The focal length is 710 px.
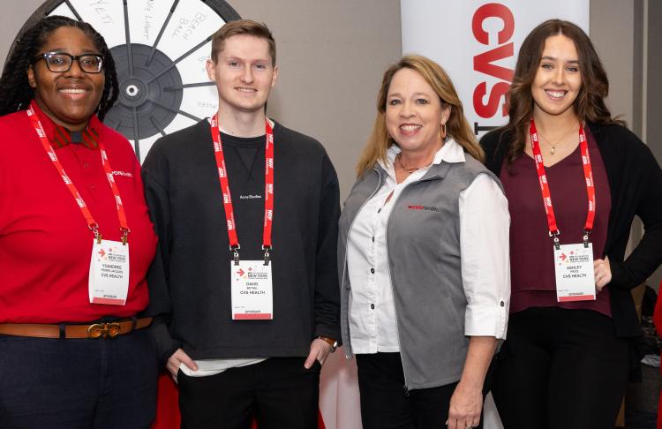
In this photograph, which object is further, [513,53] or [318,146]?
[513,53]

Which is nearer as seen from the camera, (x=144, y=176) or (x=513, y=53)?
(x=144, y=176)

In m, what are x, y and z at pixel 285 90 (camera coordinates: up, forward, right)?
(0.71, 4.05, -0.26)

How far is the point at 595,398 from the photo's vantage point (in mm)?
1970

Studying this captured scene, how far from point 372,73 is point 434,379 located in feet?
8.57

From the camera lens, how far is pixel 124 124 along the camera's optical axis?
3.31 meters

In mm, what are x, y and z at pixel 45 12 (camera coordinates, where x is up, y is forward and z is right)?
(903, 3168, -1279)

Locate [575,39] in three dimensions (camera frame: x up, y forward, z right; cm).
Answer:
(54, 217, 75)

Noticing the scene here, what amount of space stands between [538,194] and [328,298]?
2.31 feet

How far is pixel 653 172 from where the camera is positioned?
6.92 feet

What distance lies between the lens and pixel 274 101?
13.2 ft

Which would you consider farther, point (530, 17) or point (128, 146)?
point (530, 17)

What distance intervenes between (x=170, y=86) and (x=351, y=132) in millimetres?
1228

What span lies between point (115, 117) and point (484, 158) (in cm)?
189

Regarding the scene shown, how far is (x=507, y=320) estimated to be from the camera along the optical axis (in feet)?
6.53

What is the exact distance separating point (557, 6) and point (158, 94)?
5.97 feet

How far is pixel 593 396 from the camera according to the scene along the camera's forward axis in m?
1.97

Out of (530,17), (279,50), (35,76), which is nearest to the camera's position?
(35,76)

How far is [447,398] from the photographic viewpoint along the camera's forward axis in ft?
6.30

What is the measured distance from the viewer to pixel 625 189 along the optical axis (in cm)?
209

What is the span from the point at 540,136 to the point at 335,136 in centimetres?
205

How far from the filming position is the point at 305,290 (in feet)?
6.93

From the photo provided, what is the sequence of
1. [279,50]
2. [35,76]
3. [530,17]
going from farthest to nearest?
[279,50] → [530,17] → [35,76]
